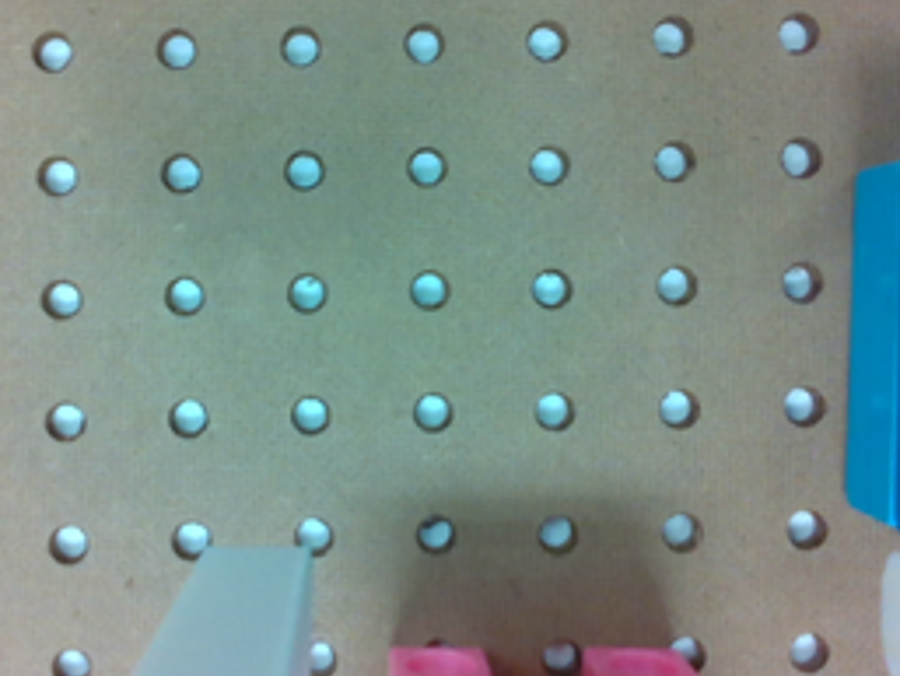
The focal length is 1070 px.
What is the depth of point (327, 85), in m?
0.221
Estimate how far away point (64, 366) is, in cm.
22.2
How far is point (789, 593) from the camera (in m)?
0.222
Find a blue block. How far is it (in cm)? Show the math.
Location: (891, 348)
Endpoints: (884, 166), (884, 520)
Size in the image = 520 - 166 = 354 px
True size ≈ 6.7 cm
Distance = focal length · true size / size in the image = 1070 · 6.7 / 354 = 20.3 cm
